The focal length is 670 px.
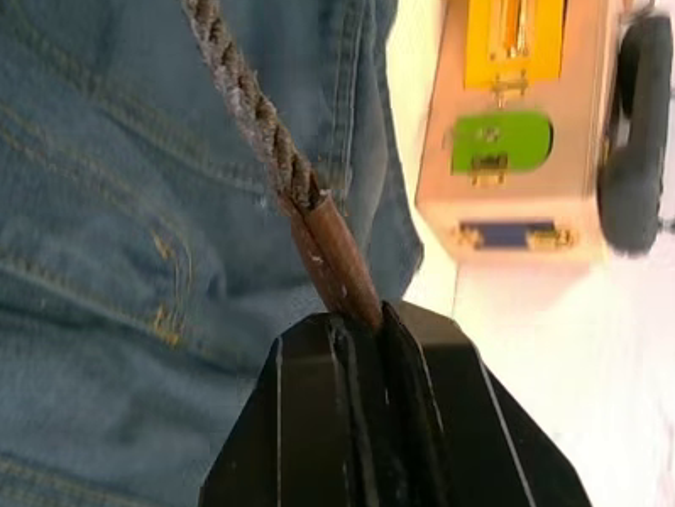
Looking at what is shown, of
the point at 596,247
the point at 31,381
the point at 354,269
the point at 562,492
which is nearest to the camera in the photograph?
the point at 562,492

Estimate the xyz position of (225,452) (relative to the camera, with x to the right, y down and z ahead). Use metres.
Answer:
(-0.011, 0.019, 0.064)

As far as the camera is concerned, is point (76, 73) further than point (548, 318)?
No

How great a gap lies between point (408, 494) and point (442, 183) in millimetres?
464

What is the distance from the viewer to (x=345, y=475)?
0.195 ft

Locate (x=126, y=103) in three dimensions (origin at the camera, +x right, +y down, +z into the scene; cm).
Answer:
(-7.4, -5.2, 23.3)

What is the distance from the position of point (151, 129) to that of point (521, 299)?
0.47m

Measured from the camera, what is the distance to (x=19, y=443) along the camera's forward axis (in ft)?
0.64

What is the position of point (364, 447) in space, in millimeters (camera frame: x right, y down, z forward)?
(3, 20, 66)

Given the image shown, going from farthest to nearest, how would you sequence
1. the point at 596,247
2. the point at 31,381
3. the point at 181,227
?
the point at 596,247 > the point at 181,227 > the point at 31,381

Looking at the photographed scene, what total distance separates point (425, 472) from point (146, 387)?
7.54 inches

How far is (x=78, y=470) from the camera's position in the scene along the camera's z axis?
0.705ft

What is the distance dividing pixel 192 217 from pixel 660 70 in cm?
37.0

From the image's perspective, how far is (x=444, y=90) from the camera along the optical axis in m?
0.54

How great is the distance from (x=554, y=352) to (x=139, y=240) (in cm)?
47.2

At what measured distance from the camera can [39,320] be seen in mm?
198

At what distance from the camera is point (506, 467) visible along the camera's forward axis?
0.06 m

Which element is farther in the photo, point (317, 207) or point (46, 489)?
point (46, 489)

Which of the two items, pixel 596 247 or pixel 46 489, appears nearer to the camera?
pixel 46 489

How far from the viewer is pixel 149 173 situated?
241mm

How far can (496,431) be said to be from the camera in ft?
0.21

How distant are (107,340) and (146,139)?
74 mm

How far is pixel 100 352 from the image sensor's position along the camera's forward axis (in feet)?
0.72
